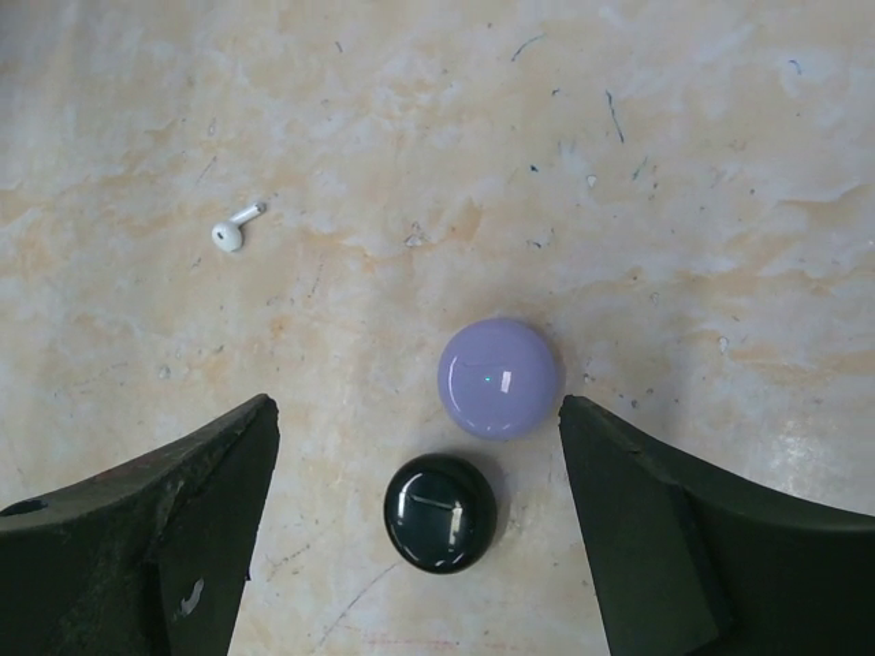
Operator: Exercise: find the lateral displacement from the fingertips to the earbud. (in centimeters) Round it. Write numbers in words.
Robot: Eleven centimetres left
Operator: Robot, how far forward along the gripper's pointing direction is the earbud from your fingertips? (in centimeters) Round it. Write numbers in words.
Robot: Fourteen centimetres
